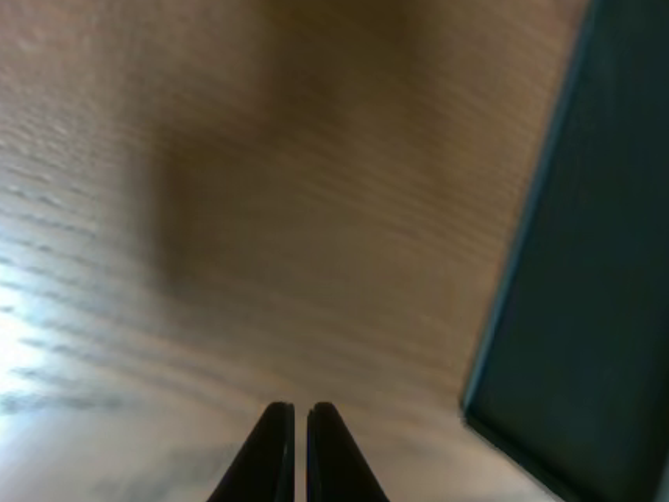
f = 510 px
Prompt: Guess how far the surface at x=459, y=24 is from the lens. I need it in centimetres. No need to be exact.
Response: around 18 centimetres

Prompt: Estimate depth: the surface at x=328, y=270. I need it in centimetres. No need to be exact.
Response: around 18 centimetres

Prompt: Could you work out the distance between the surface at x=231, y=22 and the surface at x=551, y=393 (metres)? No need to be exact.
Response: around 0.16 metres

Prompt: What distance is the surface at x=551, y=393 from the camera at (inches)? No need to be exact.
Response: around 7 inches

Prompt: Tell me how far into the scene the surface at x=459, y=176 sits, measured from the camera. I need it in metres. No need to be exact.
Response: around 0.20 metres

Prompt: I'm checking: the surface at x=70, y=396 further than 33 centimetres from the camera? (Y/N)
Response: N

